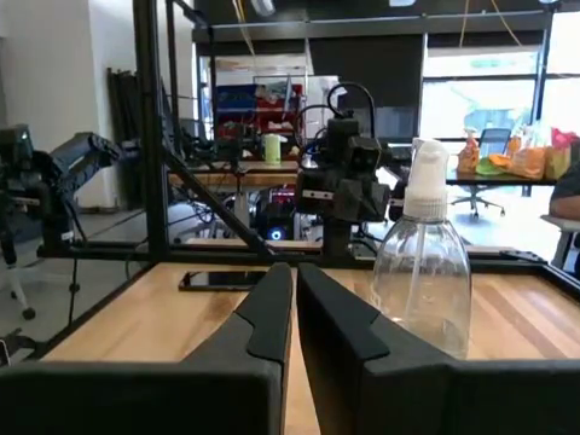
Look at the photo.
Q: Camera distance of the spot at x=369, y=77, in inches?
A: 163.2 in.
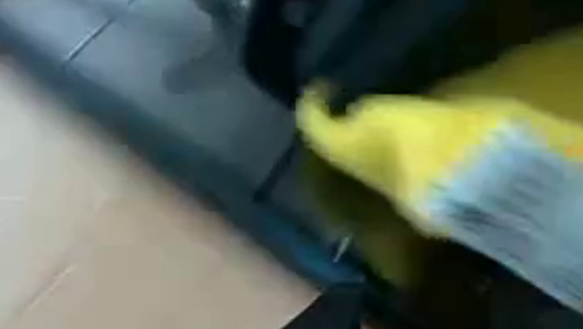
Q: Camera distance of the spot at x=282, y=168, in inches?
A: 5.1 in.
